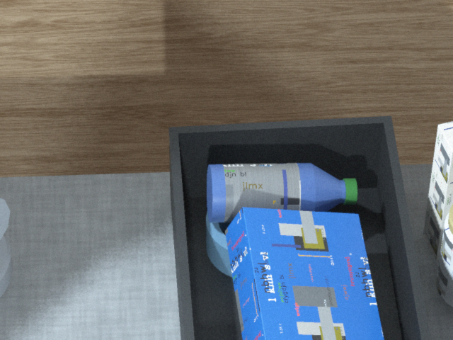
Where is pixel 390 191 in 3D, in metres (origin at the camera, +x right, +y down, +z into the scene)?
(0.188, 0.025, 2.185)

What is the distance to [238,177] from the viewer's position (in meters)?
2.153

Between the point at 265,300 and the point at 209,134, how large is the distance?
0.247 metres

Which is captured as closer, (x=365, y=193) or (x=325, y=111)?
(x=365, y=193)

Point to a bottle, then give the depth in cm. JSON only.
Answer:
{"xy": [274, 189], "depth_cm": 215.2}

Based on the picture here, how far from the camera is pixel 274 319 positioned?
2039 mm

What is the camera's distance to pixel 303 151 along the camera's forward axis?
2238 mm

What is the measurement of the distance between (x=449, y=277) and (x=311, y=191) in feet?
0.602

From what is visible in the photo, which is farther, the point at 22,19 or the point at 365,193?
the point at 22,19

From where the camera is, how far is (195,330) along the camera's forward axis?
7.085 feet

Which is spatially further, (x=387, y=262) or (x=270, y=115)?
(x=270, y=115)

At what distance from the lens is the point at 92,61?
2631 mm

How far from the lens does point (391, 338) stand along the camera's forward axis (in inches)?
84.83

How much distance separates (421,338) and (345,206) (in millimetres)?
308

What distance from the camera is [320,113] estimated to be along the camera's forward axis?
107.66 inches

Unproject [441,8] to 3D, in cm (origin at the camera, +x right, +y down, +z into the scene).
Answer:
(29.2, -21.9, 258.5)

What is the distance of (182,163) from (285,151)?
0.122 metres

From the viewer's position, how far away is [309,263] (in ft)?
6.875
